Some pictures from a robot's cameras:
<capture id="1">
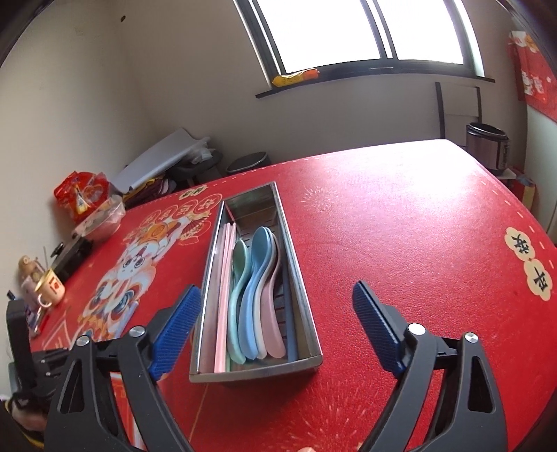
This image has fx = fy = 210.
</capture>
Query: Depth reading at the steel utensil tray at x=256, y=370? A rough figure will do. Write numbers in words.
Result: one hundred seventeen millimetres
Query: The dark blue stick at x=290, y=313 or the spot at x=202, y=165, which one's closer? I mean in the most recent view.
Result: the dark blue stick at x=290, y=313
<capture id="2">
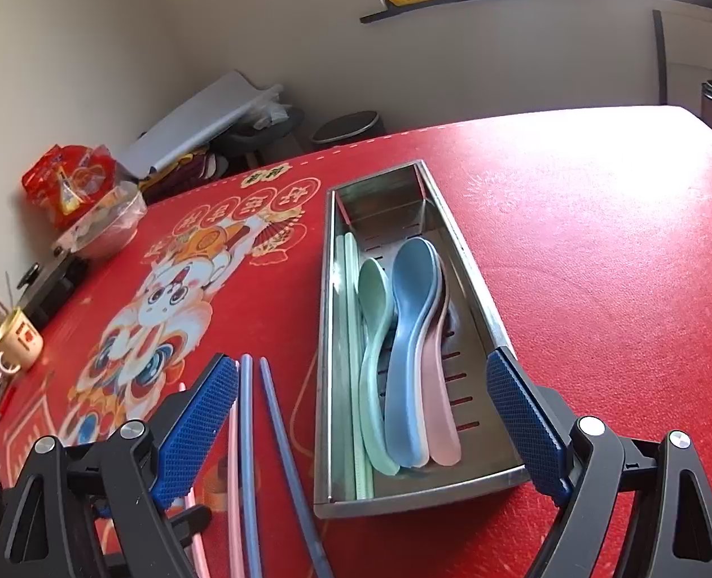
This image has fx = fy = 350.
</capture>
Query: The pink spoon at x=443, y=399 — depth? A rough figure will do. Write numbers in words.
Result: one hundred sixty-four millimetres
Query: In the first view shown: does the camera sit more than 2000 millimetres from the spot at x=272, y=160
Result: no
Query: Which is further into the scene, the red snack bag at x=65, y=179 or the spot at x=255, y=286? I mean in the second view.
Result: the red snack bag at x=65, y=179
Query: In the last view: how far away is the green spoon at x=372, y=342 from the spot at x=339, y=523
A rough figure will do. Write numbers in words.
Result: one hundred seven millimetres
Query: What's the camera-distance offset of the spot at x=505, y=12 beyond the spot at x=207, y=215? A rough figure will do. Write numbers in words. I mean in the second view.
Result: two hundred thirty-eight millimetres
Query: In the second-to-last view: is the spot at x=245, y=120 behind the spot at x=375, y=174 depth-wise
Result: yes
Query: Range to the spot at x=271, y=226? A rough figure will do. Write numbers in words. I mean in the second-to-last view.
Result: three hundred fifteen millimetres
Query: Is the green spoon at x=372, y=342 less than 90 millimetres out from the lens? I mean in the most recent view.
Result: no
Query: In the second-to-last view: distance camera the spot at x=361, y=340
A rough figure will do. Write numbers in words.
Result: one hundred forty-seven millimetres
